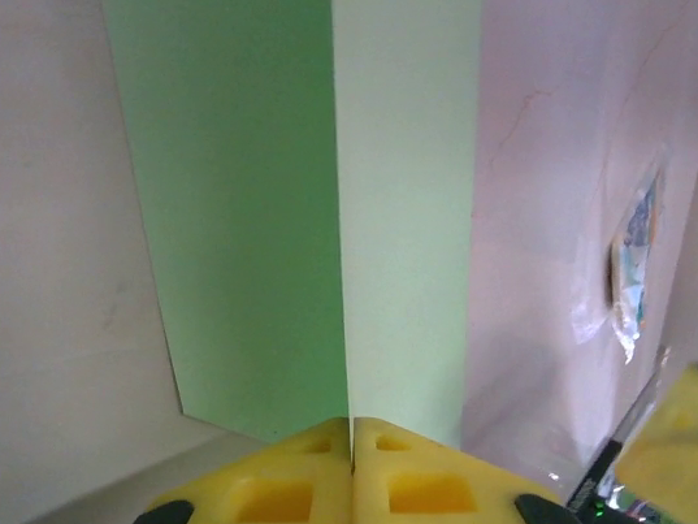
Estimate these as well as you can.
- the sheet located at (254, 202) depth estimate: 73 millimetres
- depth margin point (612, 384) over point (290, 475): 325 millimetres
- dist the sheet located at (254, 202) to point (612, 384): 404 millimetres
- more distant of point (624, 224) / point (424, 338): Point (624, 224)
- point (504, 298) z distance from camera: 195 millimetres
